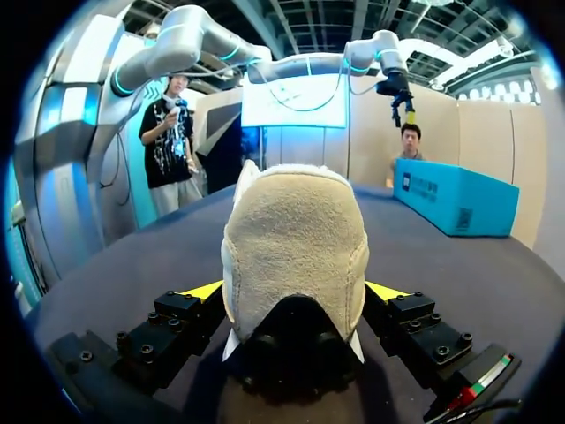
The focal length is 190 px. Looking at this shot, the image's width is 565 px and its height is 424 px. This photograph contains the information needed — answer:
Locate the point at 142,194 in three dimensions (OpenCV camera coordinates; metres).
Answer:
(-1.855, -0.273, 1.683)

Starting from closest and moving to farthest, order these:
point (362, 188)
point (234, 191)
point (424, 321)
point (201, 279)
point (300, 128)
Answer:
1. point (424, 321)
2. point (201, 279)
3. point (234, 191)
4. point (362, 188)
5. point (300, 128)

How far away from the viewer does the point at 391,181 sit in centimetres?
177.2

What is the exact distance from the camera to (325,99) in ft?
5.044

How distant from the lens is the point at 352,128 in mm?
1723

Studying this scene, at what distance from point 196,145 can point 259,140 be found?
1145mm

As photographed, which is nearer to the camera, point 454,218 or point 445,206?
point 454,218

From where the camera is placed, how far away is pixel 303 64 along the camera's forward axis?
520 millimetres

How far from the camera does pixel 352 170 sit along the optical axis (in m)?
1.886

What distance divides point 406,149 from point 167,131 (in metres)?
1.907

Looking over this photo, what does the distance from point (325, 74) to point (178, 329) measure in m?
0.822

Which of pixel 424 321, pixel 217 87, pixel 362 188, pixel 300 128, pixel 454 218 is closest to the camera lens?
pixel 424 321

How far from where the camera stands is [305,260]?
0.204 feet

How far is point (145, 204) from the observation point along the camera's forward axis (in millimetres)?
1725

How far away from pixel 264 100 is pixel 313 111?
51.1cm

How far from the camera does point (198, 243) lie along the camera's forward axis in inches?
10.28

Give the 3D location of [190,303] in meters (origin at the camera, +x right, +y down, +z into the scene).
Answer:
(-0.048, 0.039, 0.069)

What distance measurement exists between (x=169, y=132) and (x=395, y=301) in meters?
1.378

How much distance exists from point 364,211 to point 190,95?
4020mm

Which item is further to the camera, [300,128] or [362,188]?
[300,128]

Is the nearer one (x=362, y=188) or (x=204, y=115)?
(x=362, y=188)

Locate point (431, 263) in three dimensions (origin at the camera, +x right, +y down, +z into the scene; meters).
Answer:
(0.191, 0.065, 0.205)

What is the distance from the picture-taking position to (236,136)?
6.212 feet
